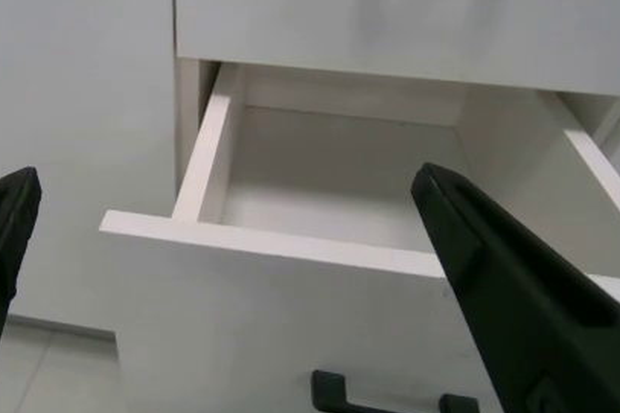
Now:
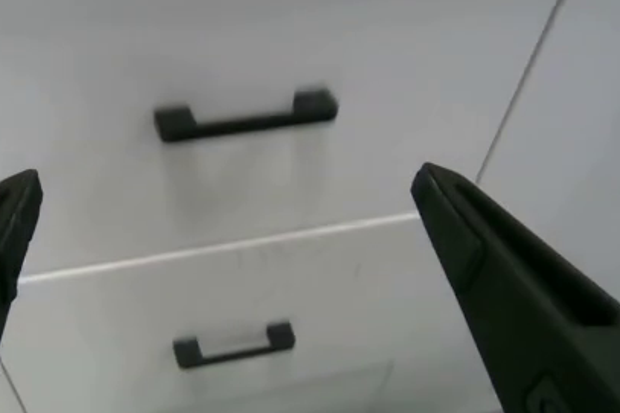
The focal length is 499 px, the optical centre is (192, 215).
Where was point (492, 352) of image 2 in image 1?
on the gripper
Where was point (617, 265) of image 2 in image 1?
out of view
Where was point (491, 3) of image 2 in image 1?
out of view
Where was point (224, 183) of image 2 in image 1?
[402, 10]
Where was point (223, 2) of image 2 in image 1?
out of view
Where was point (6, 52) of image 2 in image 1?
out of view
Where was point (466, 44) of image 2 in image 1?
out of view
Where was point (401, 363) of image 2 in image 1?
hidden
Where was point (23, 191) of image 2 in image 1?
on the gripper
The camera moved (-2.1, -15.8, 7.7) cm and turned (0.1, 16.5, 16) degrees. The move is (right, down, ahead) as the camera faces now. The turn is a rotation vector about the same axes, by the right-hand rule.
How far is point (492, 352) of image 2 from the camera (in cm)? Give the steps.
Match in image 1: it moves with the camera, so can't triangulate
Depth ≈ 9.9 cm
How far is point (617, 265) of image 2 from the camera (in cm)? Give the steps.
Match in image 1: out of view, so can't triangulate
Depth ≈ 51.9 cm
